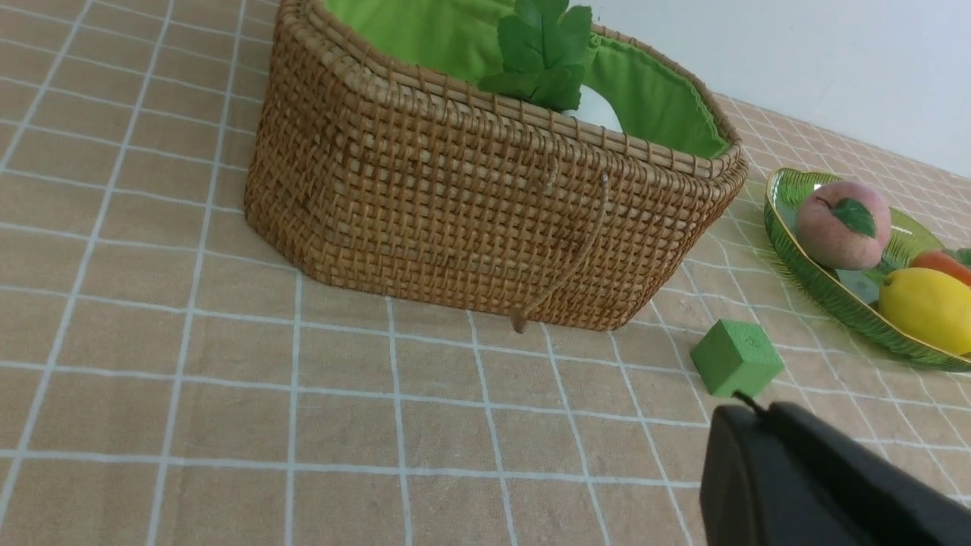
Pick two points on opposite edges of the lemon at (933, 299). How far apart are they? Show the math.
True size ≈ 5.6 cm
Endpoints: (917, 339), (944, 273)
Apparent size = √((944 − 917)² + (339 − 273)²) = 71 px
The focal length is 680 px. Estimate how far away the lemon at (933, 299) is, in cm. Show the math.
Depth = focal length × true size ÷ apparent size = 680 × 5.6 ÷ 71 = 53.6 cm
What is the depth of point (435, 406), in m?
0.336
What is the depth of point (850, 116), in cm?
89.4
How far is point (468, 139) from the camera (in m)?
0.300
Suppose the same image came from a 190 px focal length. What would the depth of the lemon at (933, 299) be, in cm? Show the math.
Depth = focal length × true size ÷ apparent size = 190 × 5.6 ÷ 71 = 15.0 cm
